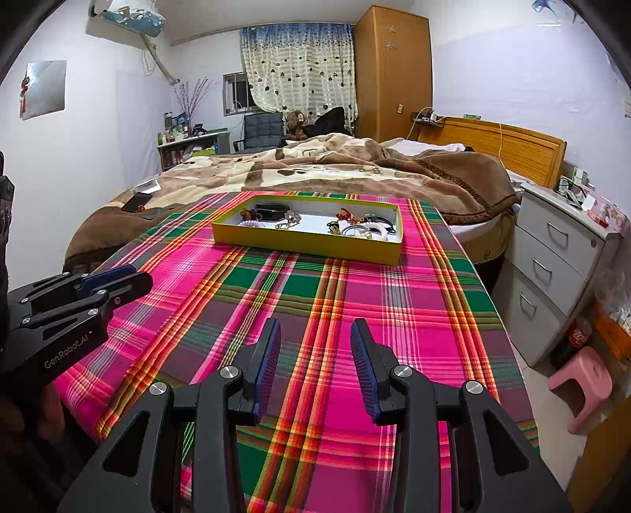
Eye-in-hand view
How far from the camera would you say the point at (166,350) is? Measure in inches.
7 in.
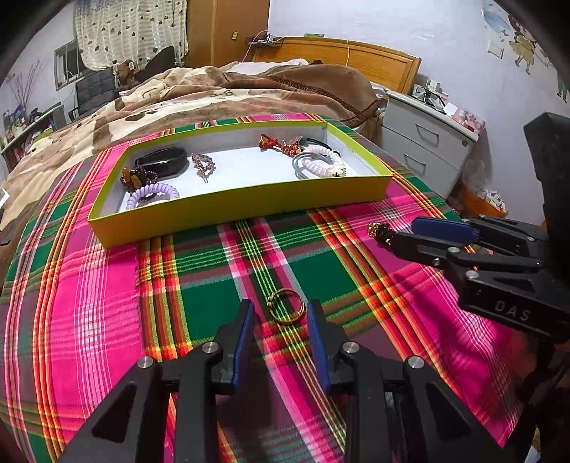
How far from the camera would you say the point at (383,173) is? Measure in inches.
8 in.
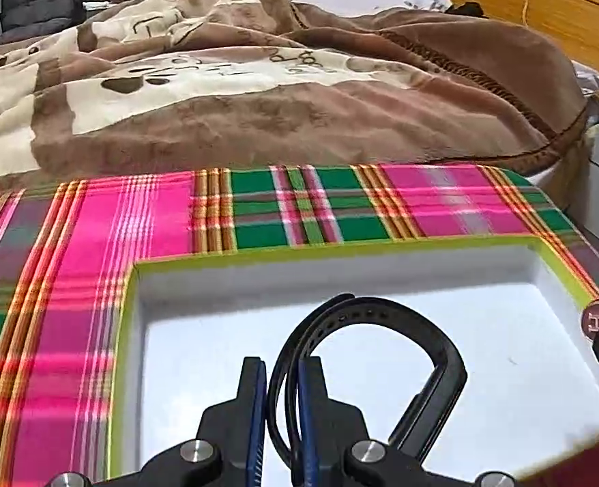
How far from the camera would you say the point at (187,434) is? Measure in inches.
7 in.
